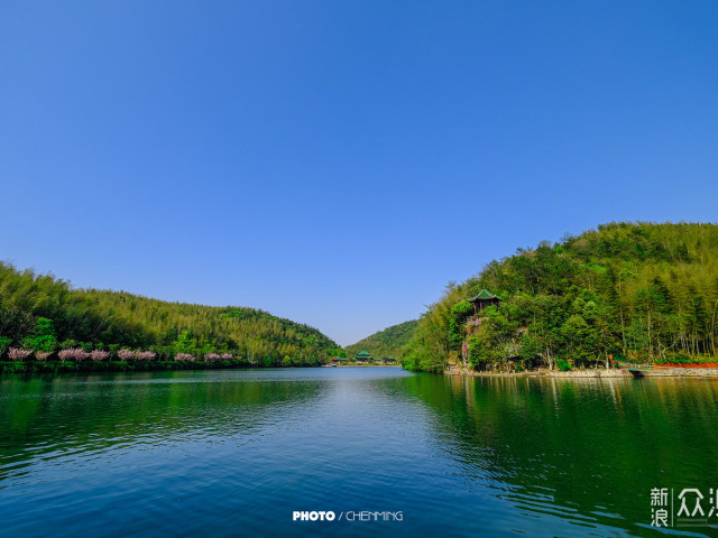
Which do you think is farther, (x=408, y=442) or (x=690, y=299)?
(x=690, y=299)

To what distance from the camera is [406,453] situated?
40.9ft

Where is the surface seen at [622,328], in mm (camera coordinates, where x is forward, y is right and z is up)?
(49176, 35322, -8128)

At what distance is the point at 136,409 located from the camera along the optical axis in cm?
2076

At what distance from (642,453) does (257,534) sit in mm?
12142

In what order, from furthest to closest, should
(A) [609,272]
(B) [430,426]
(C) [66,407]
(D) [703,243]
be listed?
(D) [703,243], (A) [609,272], (C) [66,407], (B) [430,426]

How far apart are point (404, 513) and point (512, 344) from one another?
48873 millimetres

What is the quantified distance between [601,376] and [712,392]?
1824 centimetres

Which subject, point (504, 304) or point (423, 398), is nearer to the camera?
point (423, 398)

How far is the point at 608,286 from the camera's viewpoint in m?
55.2

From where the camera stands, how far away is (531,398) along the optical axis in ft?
84.1

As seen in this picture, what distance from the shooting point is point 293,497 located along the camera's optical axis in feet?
27.5

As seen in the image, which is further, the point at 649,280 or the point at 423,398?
the point at 649,280

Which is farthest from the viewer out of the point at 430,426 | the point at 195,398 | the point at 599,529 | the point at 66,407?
the point at 195,398

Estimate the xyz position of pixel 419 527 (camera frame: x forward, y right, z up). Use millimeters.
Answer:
(7051, 1174, -5114)

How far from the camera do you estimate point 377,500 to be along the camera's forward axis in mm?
8307

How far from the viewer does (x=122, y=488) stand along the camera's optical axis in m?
8.76

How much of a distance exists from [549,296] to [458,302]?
18.2m

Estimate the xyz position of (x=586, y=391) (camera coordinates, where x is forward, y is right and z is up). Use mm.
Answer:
(28960, 18030, -9808)

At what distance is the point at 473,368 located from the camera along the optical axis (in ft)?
186

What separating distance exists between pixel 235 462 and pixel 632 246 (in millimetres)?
93636

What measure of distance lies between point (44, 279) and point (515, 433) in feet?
239

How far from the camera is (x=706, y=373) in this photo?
3945cm
